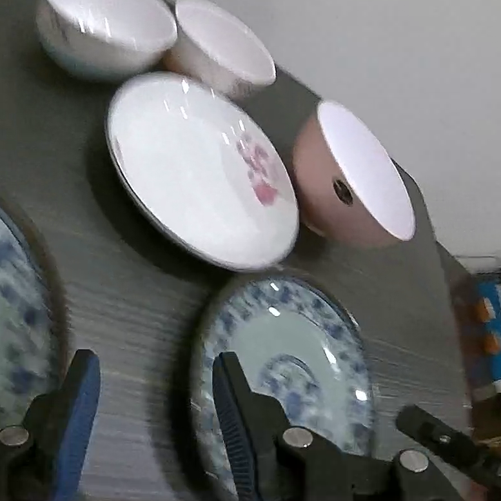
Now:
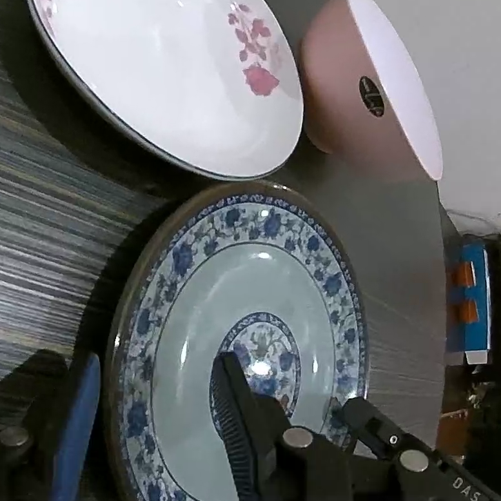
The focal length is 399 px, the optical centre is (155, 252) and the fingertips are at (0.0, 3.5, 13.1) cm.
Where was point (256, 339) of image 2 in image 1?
[283, 373]
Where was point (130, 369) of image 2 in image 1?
[207, 393]
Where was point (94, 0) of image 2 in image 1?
[148, 152]
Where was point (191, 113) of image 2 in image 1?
[220, 223]
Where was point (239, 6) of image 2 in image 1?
[244, 138]
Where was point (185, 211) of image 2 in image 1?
[224, 292]
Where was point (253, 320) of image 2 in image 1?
[278, 360]
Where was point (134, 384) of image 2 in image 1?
[208, 402]
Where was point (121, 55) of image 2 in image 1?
[170, 190]
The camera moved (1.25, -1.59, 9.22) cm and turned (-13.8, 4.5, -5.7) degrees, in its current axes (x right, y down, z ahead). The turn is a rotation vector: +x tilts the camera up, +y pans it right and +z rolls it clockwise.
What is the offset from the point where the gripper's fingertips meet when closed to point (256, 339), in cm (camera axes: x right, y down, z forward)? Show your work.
In image 1: (283, 373)
Lens distortion: too large to triangulate
Depth by eye ≈ 19.1 cm
Right of the camera ≈ 5.0 cm
Down from the camera ≈ 4.3 cm
From the fingertips = (right, down, depth) - fingertips = (5.0, 4.3, 19.1) - (0.0, 3.5, 13.1) = (5.0, 0.8, 6.0) cm
Between the fingers? no
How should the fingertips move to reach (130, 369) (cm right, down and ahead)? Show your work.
In image 1: (207, 393)
Lens distortion: too large to triangulate
Depth by eye ≈ 13.4 cm
Right of the camera = (x - centre x) × depth / focal length = (130 - 155) × 13.4 / 399 = -0.8 cm
Down from the camera = (y - centre y) × depth / focal length = (369 - 252) × 13.4 / 399 = 3.9 cm
From the fingertips = (right, down, depth) - fingertips = (-0.8, 3.9, 13.4) - (0.0, 3.5, 13.1) = (-0.8, 0.4, 0.3) cm
Between the fingers? yes
